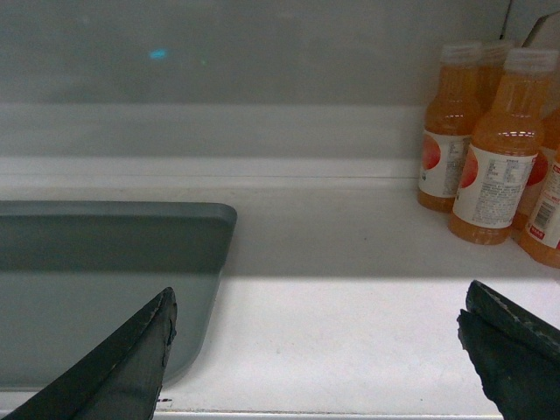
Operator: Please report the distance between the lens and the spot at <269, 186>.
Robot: 52.2 centimetres, roughly.
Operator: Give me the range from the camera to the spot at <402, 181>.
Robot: The spot at <402, 181> sits about 51.8 centimetres away.
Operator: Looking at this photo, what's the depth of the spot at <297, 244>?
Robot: It's about 39.9 centimetres away.
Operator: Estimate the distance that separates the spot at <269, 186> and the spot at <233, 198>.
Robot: It's about 6.0 centimetres.
